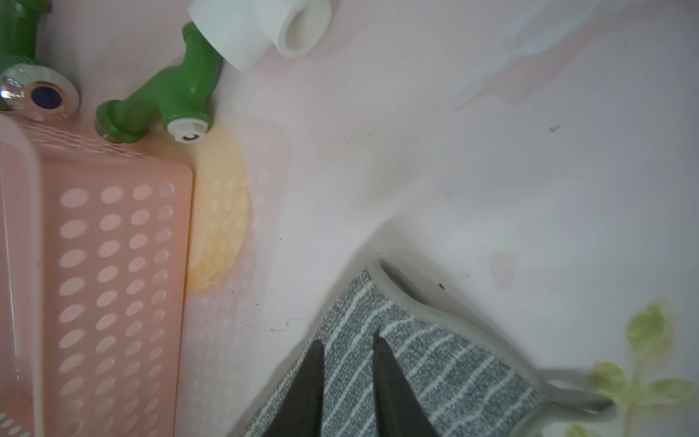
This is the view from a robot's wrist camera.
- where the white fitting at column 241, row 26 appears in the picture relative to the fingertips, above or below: above
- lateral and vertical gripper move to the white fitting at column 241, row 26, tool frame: left: 5.4 cm, then up: 11.2 cm
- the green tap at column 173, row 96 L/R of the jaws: left
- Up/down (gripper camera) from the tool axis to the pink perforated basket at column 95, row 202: up
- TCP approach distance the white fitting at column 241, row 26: 8.7 cm
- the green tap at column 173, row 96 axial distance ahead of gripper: 10.4 cm
